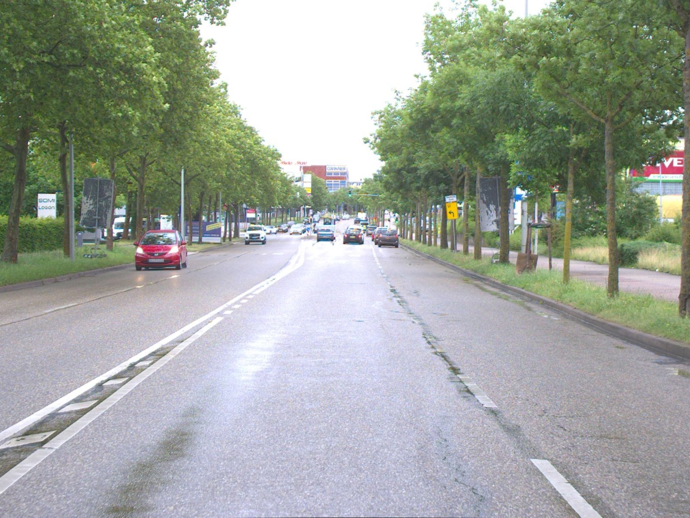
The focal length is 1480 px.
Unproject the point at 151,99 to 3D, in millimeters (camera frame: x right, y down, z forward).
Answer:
(-5272, -4306, 40283)

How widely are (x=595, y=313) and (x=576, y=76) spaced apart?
5.44 metres

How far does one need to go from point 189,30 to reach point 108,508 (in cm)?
3910

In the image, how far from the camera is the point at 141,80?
40739 millimetres

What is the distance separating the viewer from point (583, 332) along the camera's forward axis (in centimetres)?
2412

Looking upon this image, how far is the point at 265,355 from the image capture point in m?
17.4

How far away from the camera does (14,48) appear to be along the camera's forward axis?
35.8 meters

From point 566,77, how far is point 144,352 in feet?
53.8

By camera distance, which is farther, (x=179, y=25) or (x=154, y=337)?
(x=179, y=25)

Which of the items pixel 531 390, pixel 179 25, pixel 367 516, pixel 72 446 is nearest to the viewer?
pixel 367 516

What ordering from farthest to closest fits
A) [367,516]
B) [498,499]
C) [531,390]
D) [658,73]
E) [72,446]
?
[658,73]
[531,390]
[72,446]
[498,499]
[367,516]

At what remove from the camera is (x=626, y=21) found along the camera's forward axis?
1167 inches

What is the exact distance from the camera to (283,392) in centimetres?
1376

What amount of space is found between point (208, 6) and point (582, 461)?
124 feet

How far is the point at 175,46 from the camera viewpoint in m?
46.4

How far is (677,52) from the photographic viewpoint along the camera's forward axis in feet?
85.3

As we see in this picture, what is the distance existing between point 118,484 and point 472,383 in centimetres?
669

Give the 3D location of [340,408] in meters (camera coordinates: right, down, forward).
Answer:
(-0.04, 1.28, 12.78)

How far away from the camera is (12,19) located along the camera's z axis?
35569 mm

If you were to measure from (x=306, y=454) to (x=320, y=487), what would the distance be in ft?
4.04

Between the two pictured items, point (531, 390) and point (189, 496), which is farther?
point (531, 390)

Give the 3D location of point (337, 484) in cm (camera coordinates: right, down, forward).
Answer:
(-4, 134, 886)

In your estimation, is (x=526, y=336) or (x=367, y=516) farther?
(x=526, y=336)
